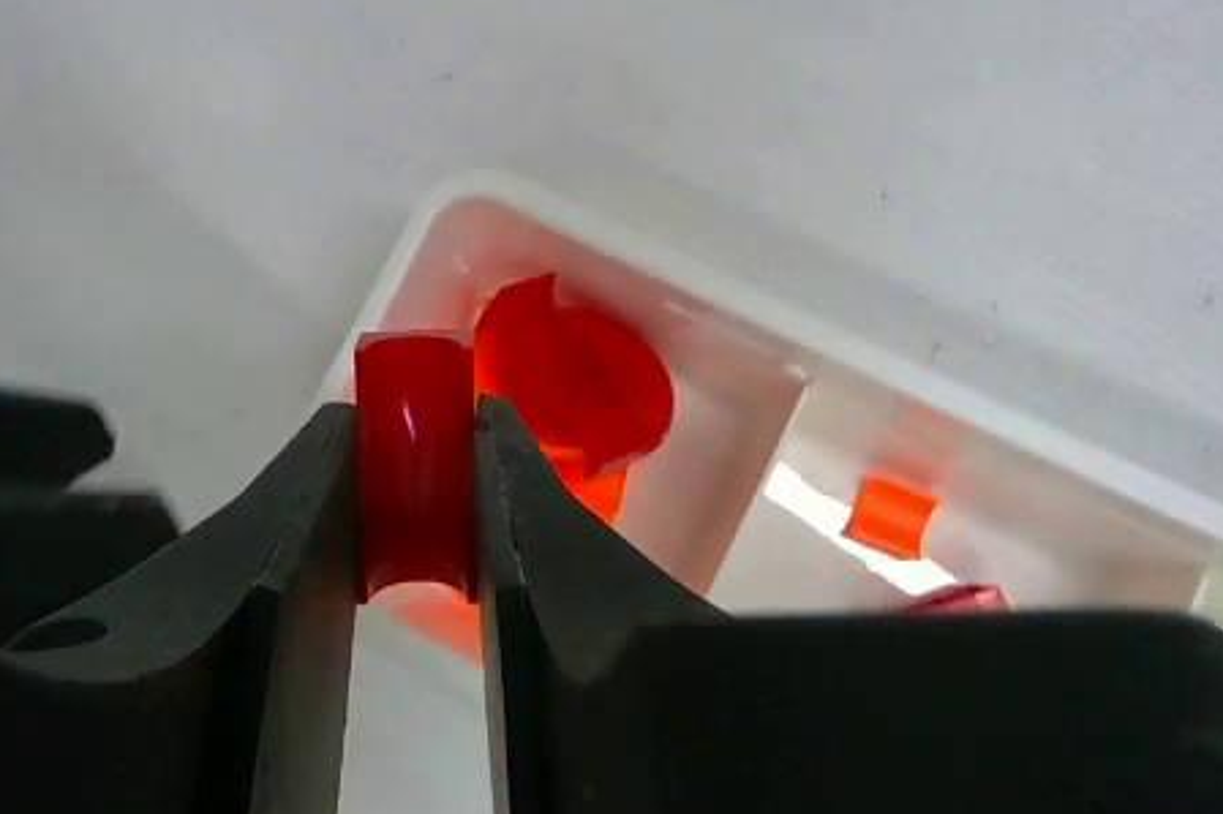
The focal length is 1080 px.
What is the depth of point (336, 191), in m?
0.299
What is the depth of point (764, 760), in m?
0.031
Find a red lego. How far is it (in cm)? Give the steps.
Pixel: (415, 502)
Endpoints: (413, 333), (416, 580)
Apparent span = √((416 - 413)² + (580 - 333)²) = 247 px
Actual span ≈ 3.1 cm
Depth = focal length · actual span / apparent span = 1080 · 3.1 / 247 = 13.6 cm
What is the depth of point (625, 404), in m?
0.246
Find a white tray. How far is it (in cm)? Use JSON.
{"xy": [521, 210], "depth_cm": 22.6}
